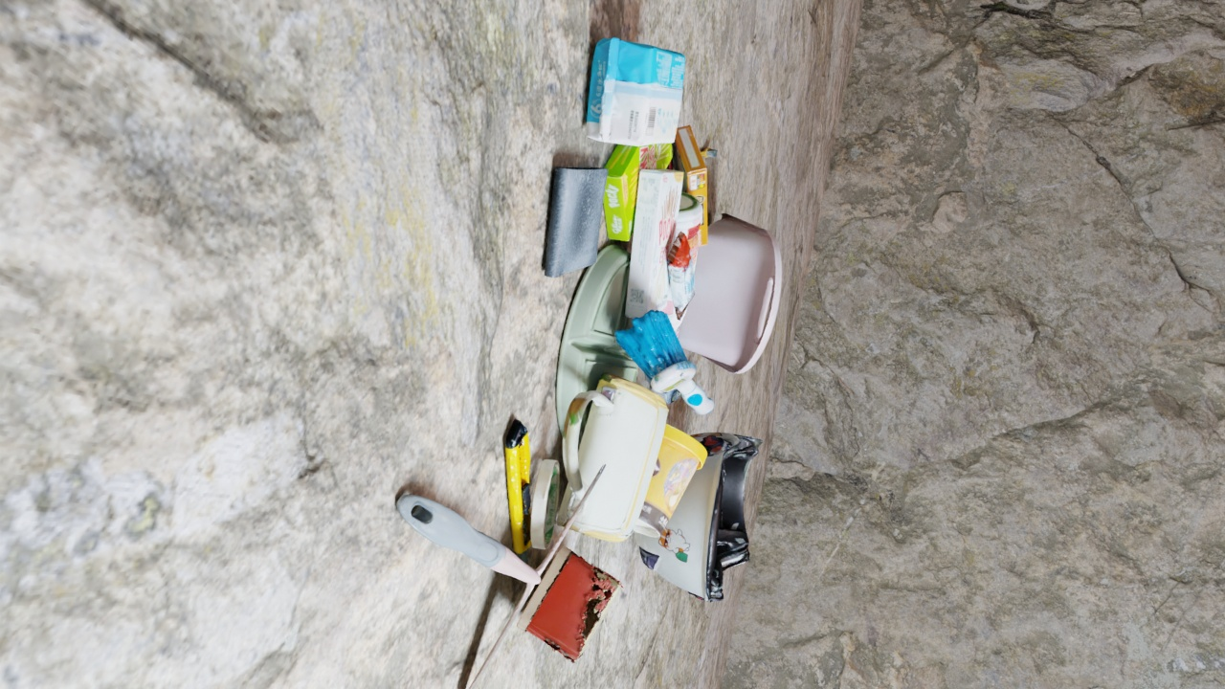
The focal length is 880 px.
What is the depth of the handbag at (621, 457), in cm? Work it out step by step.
Edge pixels: (624, 379), (586, 535)
Actual span ≈ 16.2 cm
Span in the image = √((624 − 586)² + (535 − 379)²) = 161 px
Depth = focal length × actual span ÷ span in the image = 880 × 16.2 ÷ 161 = 88.5 cm
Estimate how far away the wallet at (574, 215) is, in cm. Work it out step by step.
Edge pixels: (579, 167), (569, 273)
Actual span ≈ 9.8 cm
Span in the image = √((579 − 569)² + (273 − 167)²) = 106 px
Depth = focal length × actual span ÷ span in the image = 880 × 9.8 ÷ 106 = 81.4 cm
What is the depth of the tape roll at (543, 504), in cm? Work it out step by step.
Edge pixels: (546, 458), (541, 550)
Actual span ≈ 8.9 cm
Span in the image = √((546 − 541)² + (550 − 458)²) = 92 px
Depth = focal length × actual span ÷ span in the image = 880 × 8.9 ÷ 92 = 85.1 cm
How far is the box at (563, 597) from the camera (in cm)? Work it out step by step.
Edge pixels: (590, 564), (546, 643)
Actual span ≈ 8.9 cm
Span in the image = √((590 − 546)² + (643 − 564)²) = 90 px
Depth = focal length × actual span ÷ span in the image = 880 × 8.9 ÷ 90 = 87.0 cm
